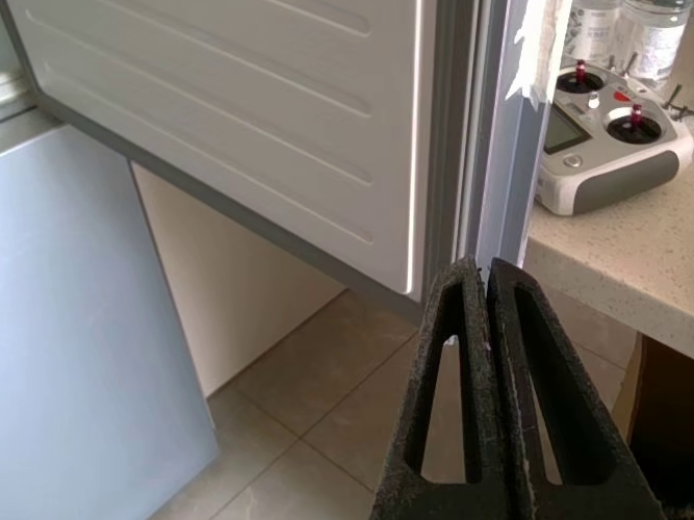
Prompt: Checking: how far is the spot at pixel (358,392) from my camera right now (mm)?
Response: Roughly 1437mm from the viewpoint.

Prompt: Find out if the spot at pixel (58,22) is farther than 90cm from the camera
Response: No

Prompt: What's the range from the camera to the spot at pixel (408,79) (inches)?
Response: 15.4in from the camera.

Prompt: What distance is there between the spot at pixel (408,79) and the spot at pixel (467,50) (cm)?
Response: Best guess: 4.1cm.

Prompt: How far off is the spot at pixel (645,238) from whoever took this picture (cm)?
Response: 53.7cm.

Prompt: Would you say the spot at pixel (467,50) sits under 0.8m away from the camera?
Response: Yes

